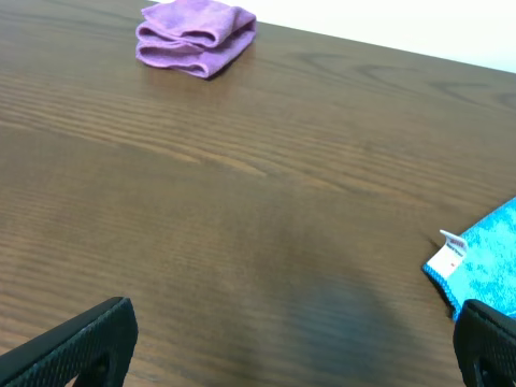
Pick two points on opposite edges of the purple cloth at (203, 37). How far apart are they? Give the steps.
Actual size ≈ 12.8 cm
Opposite edges: (141, 23), (245, 48)
Size in pixels = √((245 − 141)² + (48 − 23)²) = 107 px
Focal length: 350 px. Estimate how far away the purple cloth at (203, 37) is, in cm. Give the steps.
Depth = focal length × actual size ÷ size in pixels = 350 × 12.8 ÷ 107 = 41.9 cm
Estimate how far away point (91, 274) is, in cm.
23.4
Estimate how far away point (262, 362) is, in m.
0.21
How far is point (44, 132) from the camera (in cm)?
32.0
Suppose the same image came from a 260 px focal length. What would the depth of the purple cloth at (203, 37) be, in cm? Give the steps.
Depth = focal length × actual size ÷ size in pixels = 260 × 12.8 ÷ 107 = 31.1 cm
